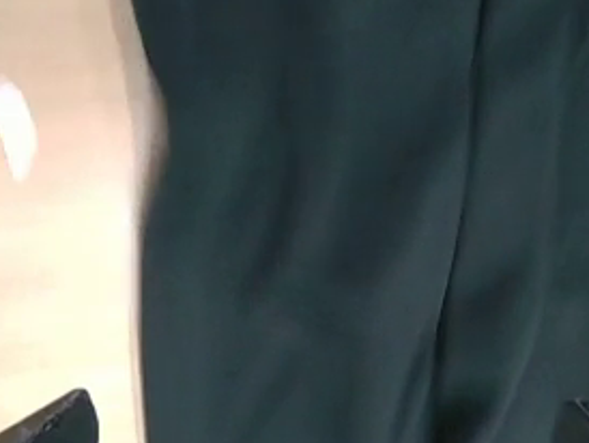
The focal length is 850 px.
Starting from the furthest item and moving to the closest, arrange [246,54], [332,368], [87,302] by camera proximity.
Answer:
[332,368]
[87,302]
[246,54]

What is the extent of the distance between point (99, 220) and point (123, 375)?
0.053 meters

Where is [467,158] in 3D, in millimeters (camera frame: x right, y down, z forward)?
(54, -20, 265)

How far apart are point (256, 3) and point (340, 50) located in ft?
0.087

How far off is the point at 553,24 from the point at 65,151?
14.6 cm

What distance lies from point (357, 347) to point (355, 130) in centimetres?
7.7

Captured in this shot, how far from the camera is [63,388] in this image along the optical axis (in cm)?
26.8

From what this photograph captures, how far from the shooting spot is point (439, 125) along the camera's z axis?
0.846ft

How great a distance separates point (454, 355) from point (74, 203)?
139 mm

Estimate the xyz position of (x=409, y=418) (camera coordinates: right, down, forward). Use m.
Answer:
(0.042, 0.072, 0.302)

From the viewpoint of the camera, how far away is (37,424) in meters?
0.128

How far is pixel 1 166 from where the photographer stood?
24.0 cm

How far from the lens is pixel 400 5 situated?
24.1 cm

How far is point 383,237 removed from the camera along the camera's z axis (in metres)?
0.270

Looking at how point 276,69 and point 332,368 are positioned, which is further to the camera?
point 332,368

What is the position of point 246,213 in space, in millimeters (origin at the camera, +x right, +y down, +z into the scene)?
(-14, -2, 257)

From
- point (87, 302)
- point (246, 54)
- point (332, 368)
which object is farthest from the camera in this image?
point (332, 368)

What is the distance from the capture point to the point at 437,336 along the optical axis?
0.965 ft

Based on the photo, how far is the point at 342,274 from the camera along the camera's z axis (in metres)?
0.274

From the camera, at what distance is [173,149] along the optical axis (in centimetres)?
24.5

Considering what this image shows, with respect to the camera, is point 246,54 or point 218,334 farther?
point 218,334

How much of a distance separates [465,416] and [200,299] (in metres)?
0.113

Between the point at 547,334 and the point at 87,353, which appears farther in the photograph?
the point at 547,334
